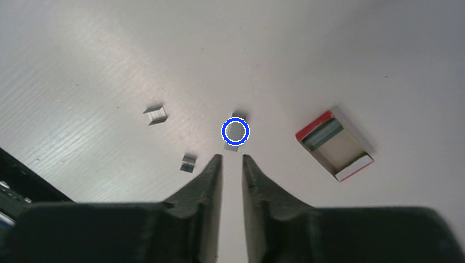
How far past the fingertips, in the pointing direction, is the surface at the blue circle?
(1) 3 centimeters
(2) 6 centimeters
2
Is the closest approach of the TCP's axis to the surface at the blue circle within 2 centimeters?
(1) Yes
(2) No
2
